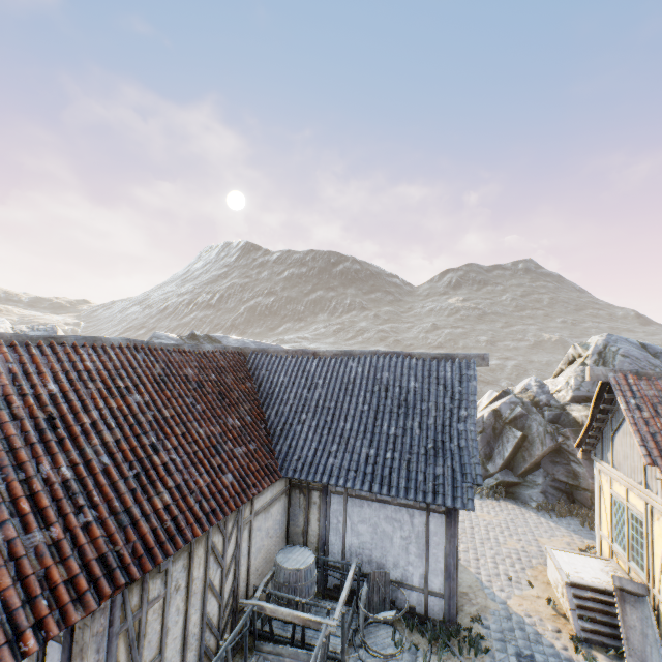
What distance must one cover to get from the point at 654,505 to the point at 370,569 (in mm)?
6465

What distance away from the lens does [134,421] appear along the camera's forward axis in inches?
236

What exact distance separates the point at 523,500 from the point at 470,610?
316 inches

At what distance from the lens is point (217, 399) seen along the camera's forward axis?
834cm

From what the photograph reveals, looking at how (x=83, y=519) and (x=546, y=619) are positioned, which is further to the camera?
(x=546, y=619)

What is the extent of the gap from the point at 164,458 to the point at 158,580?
177 centimetres

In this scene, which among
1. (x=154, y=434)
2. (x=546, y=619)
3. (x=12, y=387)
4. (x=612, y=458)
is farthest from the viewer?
(x=612, y=458)

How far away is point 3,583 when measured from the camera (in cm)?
330

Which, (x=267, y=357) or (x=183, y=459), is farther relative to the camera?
(x=267, y=357)

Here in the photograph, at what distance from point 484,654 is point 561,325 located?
8907 cm

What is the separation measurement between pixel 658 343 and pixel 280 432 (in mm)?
87536

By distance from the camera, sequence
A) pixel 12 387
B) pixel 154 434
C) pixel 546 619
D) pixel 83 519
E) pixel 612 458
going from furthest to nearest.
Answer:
pixel 612 458
pixel 546 619
pixel 154 434
pixel 12 387
pixel 83 519

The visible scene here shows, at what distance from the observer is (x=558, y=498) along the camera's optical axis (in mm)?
13859

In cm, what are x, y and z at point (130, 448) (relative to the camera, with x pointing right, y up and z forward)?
(-334, -196, 552)

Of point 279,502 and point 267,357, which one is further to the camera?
point 267,357

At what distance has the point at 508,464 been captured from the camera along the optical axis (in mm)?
15336

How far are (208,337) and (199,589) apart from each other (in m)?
23.3

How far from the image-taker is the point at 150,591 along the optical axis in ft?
15.1

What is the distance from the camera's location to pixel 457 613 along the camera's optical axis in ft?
24.7

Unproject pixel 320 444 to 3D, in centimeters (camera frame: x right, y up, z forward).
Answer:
(-27, -285, 833)

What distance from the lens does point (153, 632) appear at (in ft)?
15.3

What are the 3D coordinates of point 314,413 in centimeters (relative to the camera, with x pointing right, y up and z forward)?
(-44, -224, 902)

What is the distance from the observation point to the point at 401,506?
7.82 meters
